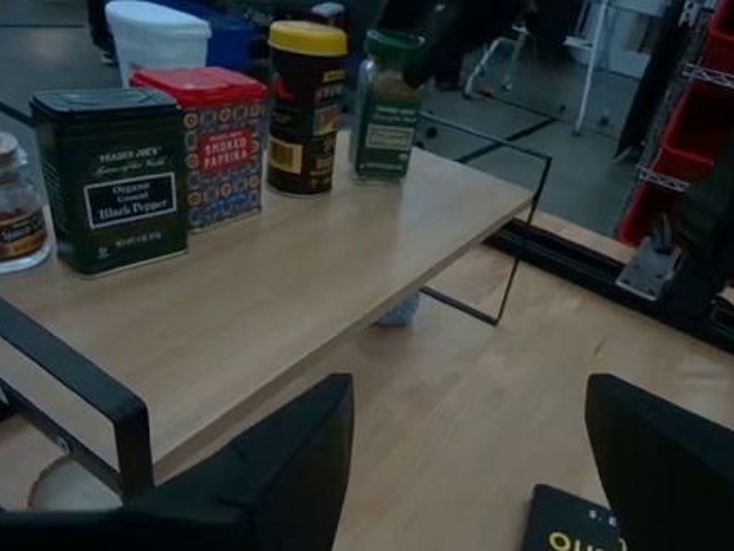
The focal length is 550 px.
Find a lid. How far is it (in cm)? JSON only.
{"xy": [296, 36], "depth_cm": 33.7}
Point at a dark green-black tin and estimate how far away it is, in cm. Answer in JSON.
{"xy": [110, 131], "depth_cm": 23.8}
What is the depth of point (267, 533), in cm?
6.3
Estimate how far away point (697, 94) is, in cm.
172.7
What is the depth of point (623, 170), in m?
3.740
